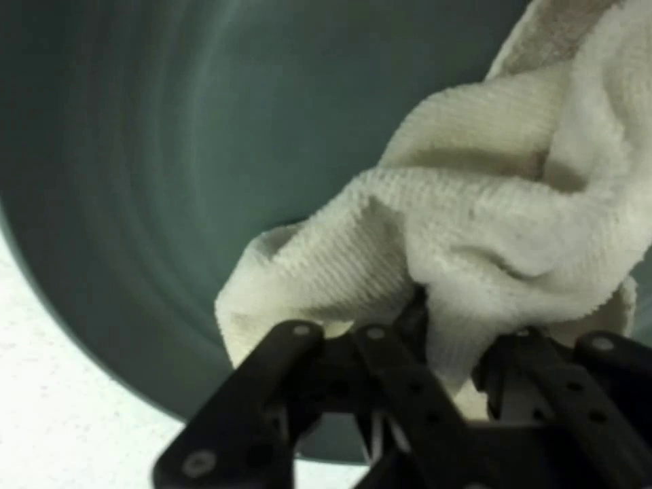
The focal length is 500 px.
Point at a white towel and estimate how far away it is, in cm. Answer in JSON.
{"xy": [509, 209], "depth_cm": 11.7}
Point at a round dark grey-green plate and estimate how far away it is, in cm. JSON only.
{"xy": [186, 116], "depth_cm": 14.3}
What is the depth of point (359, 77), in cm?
14.1
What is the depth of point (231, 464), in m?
0.084
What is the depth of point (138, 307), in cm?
17.0
